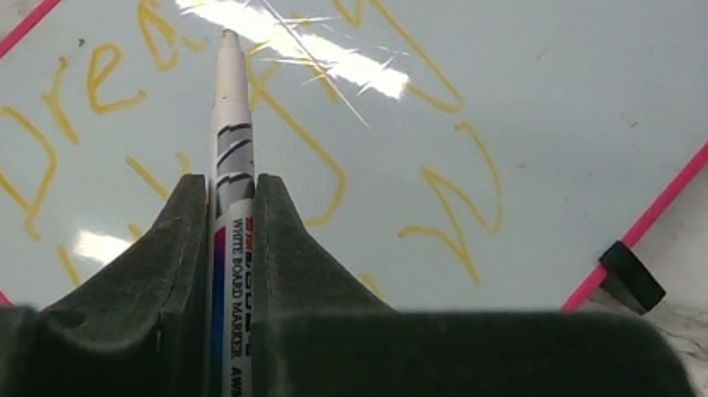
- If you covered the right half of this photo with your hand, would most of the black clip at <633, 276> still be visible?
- No
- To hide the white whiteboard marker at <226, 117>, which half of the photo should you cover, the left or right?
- Left
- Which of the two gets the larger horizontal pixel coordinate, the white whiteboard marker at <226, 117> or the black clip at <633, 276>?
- The black clip
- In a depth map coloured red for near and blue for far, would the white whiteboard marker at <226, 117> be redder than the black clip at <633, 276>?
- Yes
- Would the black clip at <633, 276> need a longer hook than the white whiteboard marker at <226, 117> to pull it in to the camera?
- Yes
